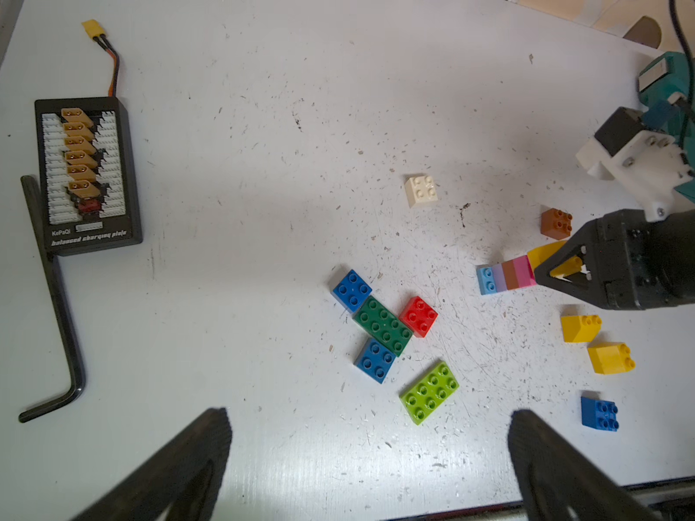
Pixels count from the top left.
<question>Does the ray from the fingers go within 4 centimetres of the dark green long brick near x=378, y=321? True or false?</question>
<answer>False</answer>
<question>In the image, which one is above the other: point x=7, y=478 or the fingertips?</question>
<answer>In the image, the fingertips are above point x=7, y=478.</answer>
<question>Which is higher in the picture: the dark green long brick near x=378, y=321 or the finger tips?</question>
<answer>In the picture, the dark green long brick near x=378, y=321 appears higher than the finger tips.</answer>
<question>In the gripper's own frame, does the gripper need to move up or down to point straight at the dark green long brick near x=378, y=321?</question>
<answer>Move down.</answer>
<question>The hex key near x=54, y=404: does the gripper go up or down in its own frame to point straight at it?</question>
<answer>To aim directly at the hex key near x=54, y=404, the end effector must shift, in its own frame, down.</answer>
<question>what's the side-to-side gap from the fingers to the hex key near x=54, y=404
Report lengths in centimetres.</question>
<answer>That's 26.4 centimetres to the left.</answer>
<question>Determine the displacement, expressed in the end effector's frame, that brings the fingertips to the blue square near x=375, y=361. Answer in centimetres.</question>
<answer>Move 0.6 centimetres to the right, 13.6 centimetres down and 16.4 centimetres forward.</answer>
